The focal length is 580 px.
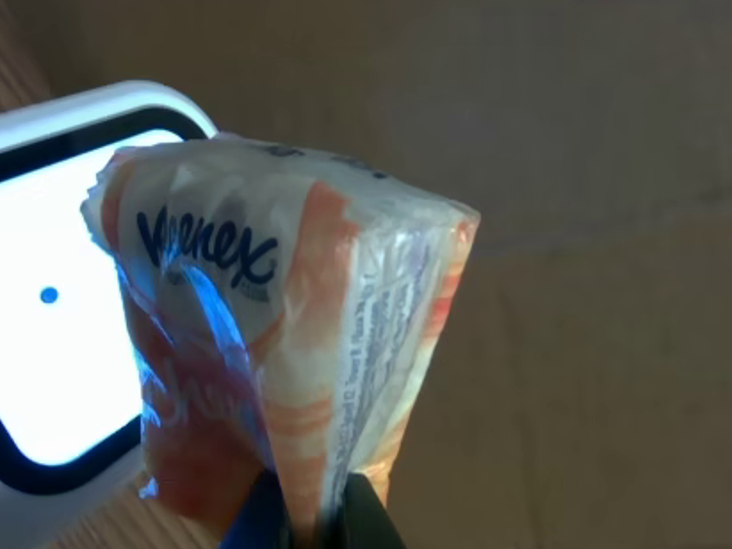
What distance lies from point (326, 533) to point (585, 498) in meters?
0.19

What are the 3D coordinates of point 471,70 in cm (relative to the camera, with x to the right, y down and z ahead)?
(3.2, -6.4, 18.4)

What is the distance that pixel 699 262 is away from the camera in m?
0.18

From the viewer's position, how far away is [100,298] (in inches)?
5.14

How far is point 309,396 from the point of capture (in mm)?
72

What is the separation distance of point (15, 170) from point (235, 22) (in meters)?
0.11

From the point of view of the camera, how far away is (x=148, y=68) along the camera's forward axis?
0.715ft

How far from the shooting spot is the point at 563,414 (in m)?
0.22

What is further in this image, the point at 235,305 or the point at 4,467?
the point at 4,467

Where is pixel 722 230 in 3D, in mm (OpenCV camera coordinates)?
(106, -13, 180)

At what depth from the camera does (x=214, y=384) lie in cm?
8.6

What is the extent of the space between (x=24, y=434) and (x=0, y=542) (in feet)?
0.07

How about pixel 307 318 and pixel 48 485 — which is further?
pixel 48 485

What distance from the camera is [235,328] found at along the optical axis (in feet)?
0.24

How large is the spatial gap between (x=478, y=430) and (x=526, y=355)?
41 mm

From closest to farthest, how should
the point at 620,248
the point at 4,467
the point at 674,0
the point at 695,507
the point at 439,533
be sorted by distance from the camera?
the point at 4,467 < the point at 674,0 < the point at 620,248 < the point at 695,507 < the point at 439,533

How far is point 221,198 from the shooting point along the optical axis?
7.4 centimetres

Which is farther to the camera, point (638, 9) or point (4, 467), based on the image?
point (638, 9)

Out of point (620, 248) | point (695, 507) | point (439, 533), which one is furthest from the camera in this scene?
point (439, 533)

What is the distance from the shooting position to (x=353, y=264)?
0.07m

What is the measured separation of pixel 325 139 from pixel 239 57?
42mm

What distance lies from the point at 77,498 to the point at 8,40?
17.7 centimetres

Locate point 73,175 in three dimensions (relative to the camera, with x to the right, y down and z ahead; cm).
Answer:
(-6.7, -2.3, 12.9)
